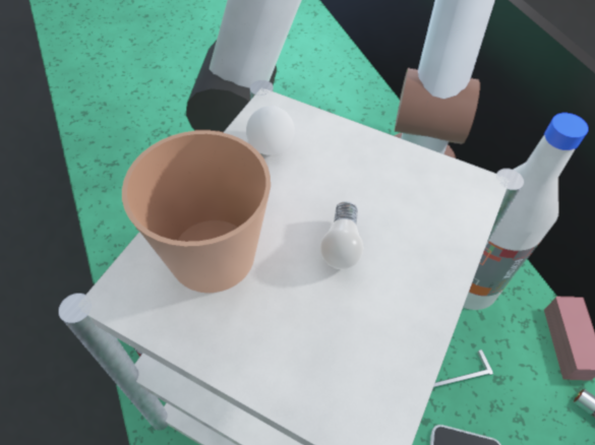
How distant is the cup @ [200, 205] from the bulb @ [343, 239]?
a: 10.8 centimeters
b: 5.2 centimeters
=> a
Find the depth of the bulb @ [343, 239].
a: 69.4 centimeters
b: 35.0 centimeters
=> b
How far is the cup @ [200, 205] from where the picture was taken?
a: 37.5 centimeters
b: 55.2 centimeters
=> a
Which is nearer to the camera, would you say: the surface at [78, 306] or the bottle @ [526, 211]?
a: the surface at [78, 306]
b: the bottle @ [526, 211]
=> a
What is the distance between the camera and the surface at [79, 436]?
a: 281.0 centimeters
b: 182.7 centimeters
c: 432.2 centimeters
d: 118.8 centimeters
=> d
